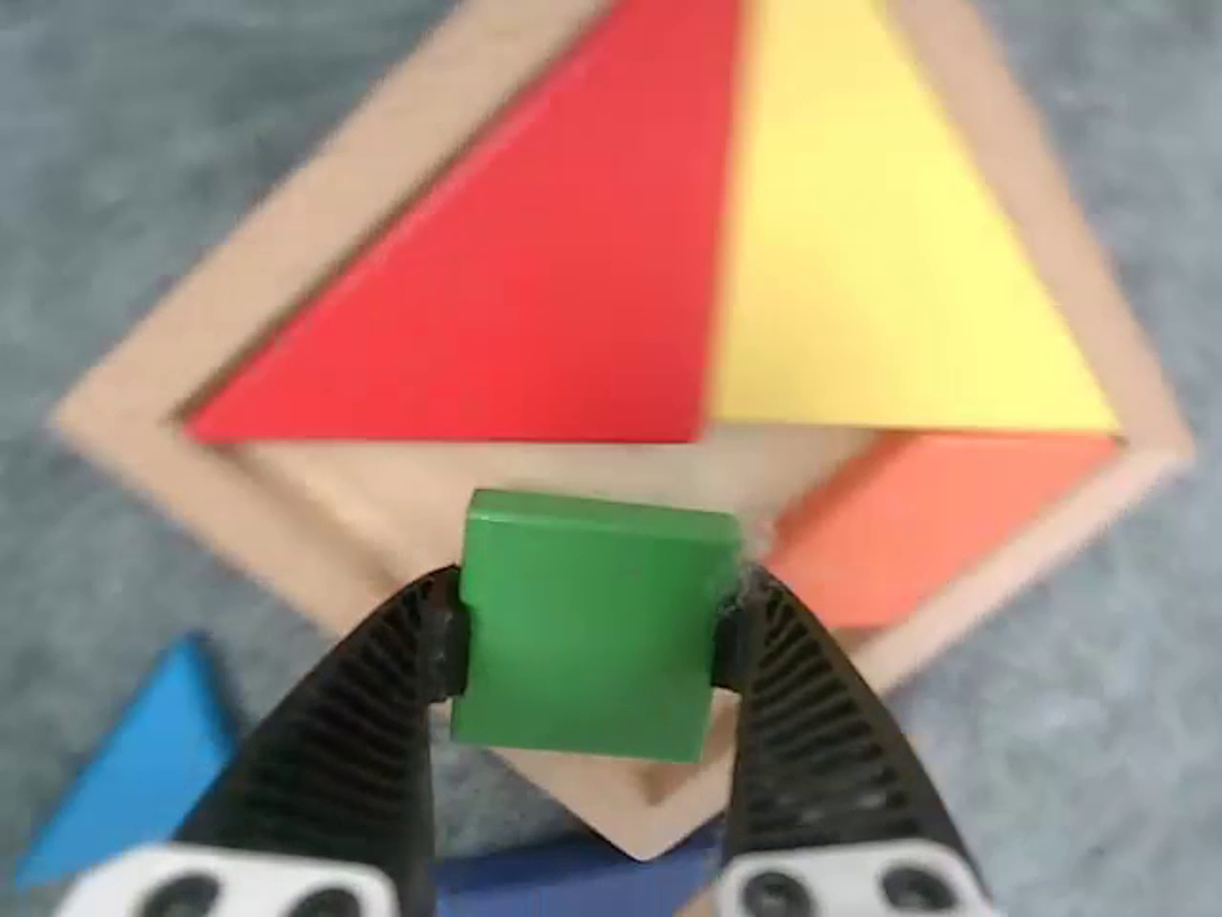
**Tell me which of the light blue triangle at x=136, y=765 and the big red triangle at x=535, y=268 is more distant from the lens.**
The light blue triangle

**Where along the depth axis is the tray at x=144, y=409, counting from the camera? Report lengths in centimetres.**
Roughly 11.3 centimetres

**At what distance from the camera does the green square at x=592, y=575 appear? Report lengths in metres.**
Roughly 0.118 metres

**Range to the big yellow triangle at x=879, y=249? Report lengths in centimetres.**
Roughly 12.8 centimetres

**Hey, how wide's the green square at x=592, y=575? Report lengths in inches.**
Roughly 1.4 inches

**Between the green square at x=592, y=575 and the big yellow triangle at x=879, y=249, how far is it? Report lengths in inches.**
Roughly 2.5 inches

